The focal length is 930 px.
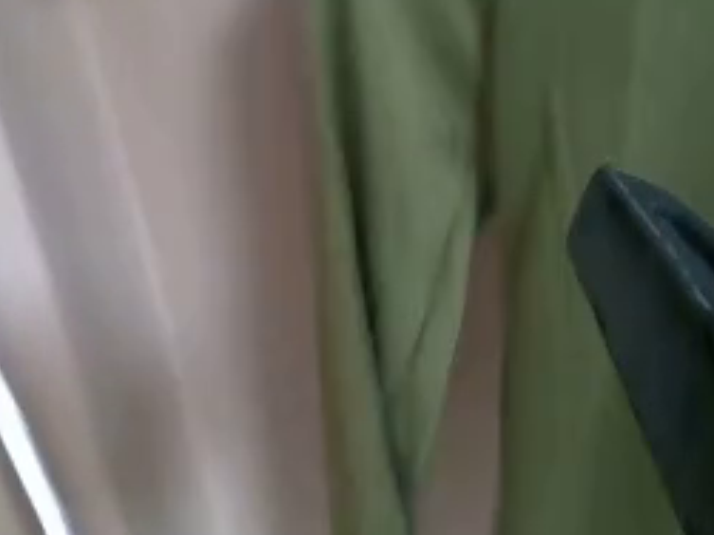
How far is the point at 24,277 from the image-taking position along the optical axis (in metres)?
0.39

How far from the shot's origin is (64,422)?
456 millimetres

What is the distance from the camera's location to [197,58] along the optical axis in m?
0.44

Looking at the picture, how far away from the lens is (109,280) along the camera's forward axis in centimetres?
45.7

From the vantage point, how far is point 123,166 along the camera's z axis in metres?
0.45

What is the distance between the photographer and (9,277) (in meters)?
0.39

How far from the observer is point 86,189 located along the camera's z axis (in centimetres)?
42.9
